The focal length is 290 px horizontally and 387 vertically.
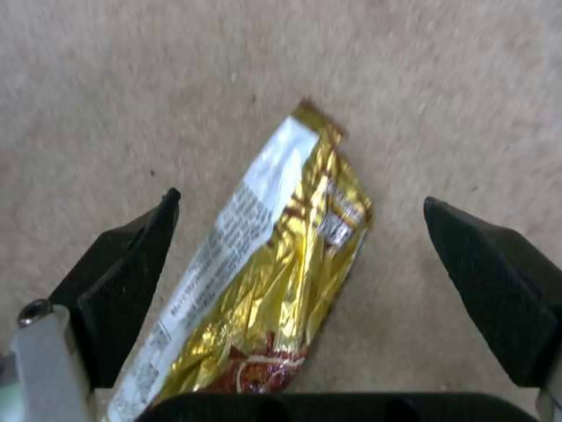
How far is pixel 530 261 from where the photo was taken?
8.1 centimetres

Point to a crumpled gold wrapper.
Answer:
(269, 275)

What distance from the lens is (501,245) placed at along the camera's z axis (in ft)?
0.281

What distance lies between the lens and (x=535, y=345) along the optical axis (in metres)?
0.072

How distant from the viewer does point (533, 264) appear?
7.9 centimetres

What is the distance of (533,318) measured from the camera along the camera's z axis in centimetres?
7.2

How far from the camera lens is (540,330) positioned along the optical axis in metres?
0.071

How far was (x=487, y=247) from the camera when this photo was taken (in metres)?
0.087

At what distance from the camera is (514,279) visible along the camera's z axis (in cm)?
7.7
